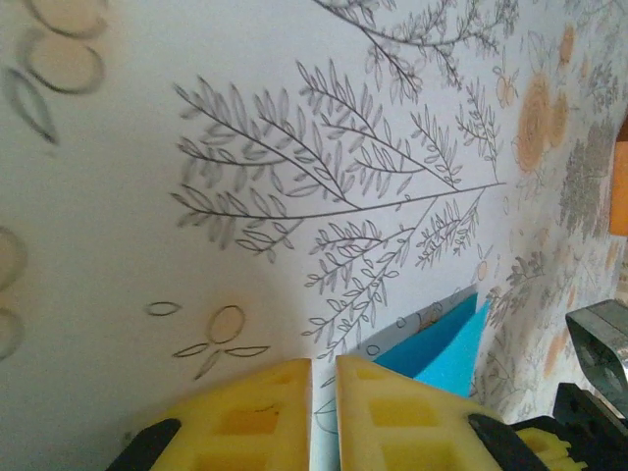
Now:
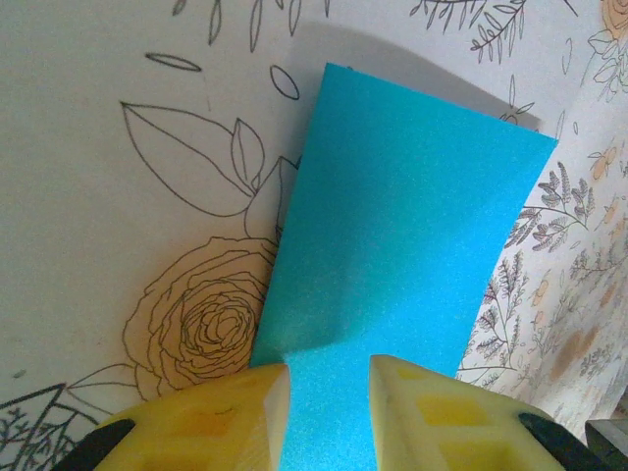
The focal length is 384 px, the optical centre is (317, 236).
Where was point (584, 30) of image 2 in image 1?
[512, 185]
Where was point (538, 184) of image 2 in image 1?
[506, 280]
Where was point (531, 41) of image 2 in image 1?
[484, 219]
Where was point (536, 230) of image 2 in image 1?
[511, 303]
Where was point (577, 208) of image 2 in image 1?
[534, 269]
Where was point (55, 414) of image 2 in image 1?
out of view
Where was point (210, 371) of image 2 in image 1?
moved
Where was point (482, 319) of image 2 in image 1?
[489, 376]
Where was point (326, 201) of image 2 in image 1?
hidden
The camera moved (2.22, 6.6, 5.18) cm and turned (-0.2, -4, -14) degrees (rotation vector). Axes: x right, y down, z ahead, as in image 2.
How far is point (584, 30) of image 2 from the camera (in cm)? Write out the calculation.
In image 1: (512, 185)
Lens distortion: small
Without the rotation = (512, 185) rotated by (0.2, 4, 14) degrees = (554, 236)
Disparity in y = 236 − 30 = 206 px
Pixels from centre = 236 − 236 = 0 px
Depth = (focal length × move down − pixels from centre × move ahead) / disparity = (384 × 6.6 − 0 × 5.18) / 206 = (2534.4 − 0) / 206 = 2534.4 / 206 = 12.3 cm
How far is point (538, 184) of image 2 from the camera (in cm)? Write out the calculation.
In image 1: (506, 280)
Lens distortion: small
Without the rotation = (506, 280) rotated by (0.2, 4, 14) degrees = (523, 330)
Disparity in y = 330 − 184 = 146 px
Pixels from centre = 330 − 236 = 94 px
Depth = (focal length × move down − pixels from centre × move ahead) / disparity = (384 × 6.6 − 94 × 5.18) / 146 = (2534.4 − 486.92) / 146 = 2047.48 / 146 = 14.0 cm
